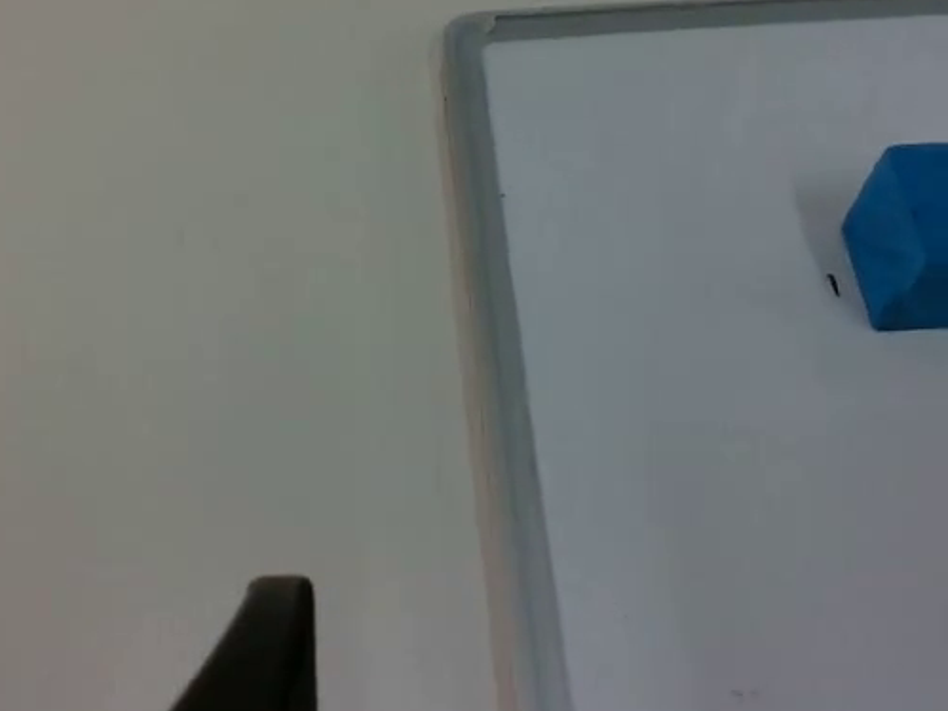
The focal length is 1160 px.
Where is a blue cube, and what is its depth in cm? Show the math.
Pixel: (903, 234)
Opposite edges: (894, 145), (894, 329)
Size in the image = 329 - 145 = 184 px
True size ≈ 6.8 cm
Distance = focal length × true size / size in the image = 1160 × 6.8 / 184 = 42.9 cm
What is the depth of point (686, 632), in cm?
38.1
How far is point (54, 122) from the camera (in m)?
0.490
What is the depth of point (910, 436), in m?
0.416
